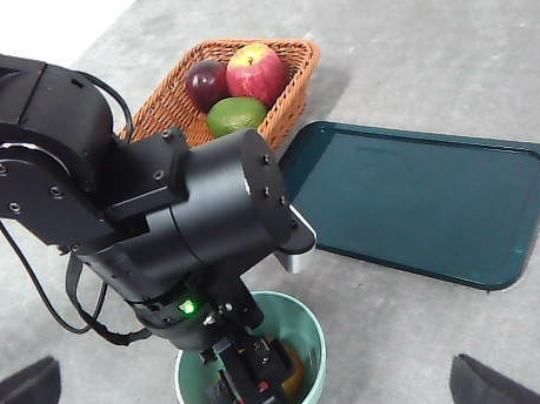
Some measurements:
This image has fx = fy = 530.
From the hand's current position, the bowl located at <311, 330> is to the right.
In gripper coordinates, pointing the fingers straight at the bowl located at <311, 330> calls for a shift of 42 millimeters right and 134 millimeters down.
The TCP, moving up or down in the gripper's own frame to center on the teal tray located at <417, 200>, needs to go 70 millimeters down.
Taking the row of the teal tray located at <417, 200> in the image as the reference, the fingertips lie below it.
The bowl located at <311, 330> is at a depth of 403 millimeters.
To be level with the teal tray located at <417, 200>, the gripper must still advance 380 millimeters.
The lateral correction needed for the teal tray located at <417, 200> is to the right.
